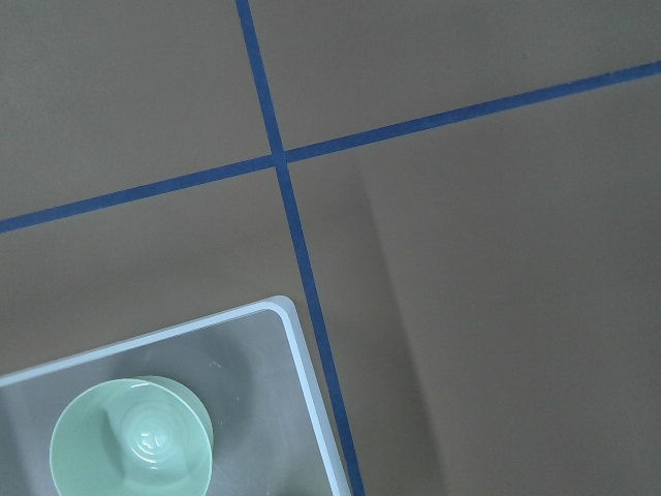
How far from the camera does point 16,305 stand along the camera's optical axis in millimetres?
388

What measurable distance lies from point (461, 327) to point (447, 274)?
0.143 feet

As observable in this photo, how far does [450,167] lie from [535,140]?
6.9 centimetres

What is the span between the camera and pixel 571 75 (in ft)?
1.223

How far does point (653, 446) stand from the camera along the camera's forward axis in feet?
1.259

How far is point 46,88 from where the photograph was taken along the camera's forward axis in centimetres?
38.0

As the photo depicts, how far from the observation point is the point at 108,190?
15.06 inches

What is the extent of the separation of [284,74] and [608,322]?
32.3 centimetres

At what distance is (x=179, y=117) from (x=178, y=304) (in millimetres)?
148

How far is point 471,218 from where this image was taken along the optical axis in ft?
1.244

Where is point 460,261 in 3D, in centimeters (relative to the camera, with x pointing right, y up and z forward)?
(10.2, -0.9, 38.1)

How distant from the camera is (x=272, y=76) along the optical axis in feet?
1.237

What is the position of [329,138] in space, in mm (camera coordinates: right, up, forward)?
(-1, 88, 379)

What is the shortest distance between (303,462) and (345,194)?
21.9cm

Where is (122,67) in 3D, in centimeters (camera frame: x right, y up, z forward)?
(-16.4, 14.4, 37.8)

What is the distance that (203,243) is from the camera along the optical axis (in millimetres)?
383

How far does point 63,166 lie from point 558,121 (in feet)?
1.286

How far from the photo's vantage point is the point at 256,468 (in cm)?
39.0
